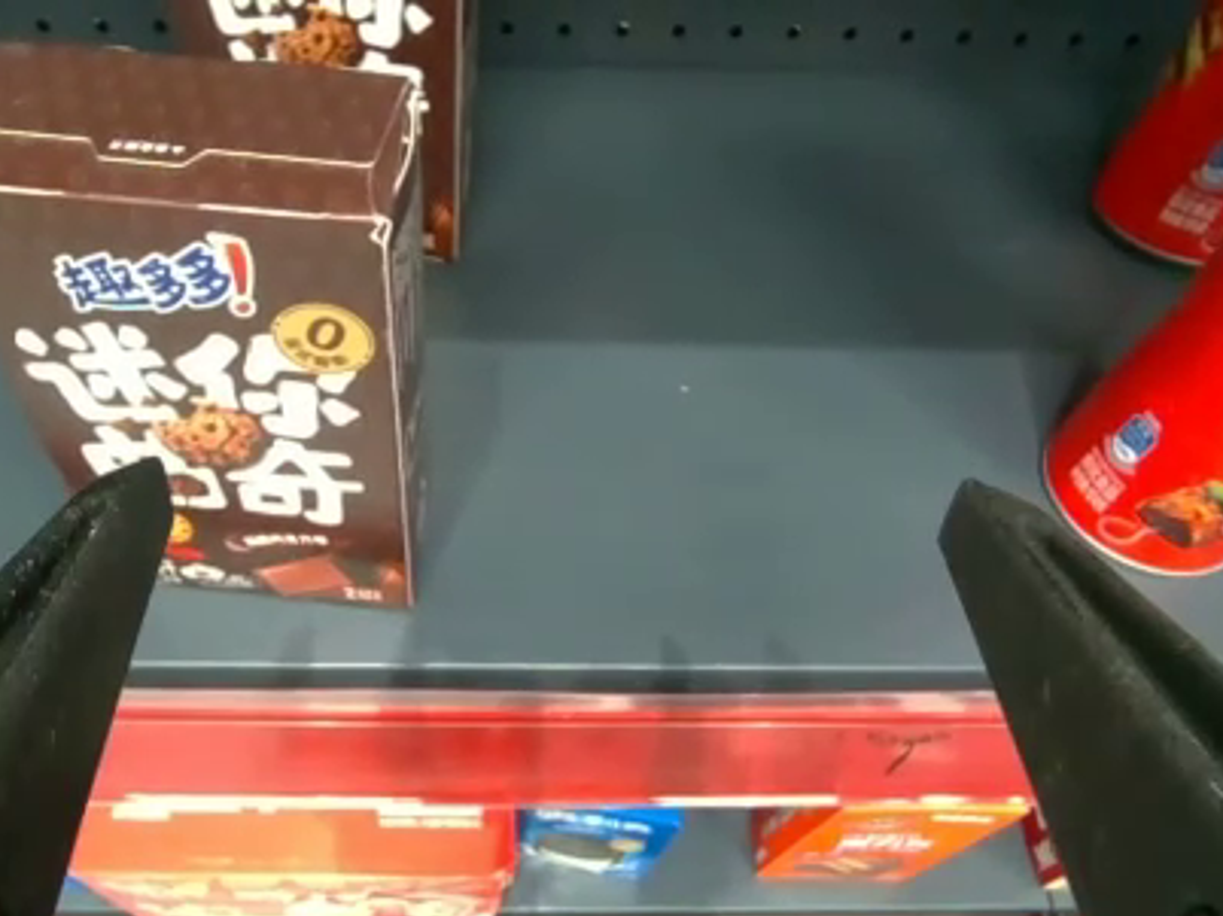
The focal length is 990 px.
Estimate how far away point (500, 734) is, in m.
0.294
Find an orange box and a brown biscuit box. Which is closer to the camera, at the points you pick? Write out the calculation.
Orange box: at (865, 841), depth ≈ 59.6 cm
Brown biscuit box: at (162, 199), depth ≈ 17.7 cm
Comparison: 17.7 < 59.6
Closer: brown biscuit box
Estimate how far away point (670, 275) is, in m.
0.379
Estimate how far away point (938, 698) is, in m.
0.296
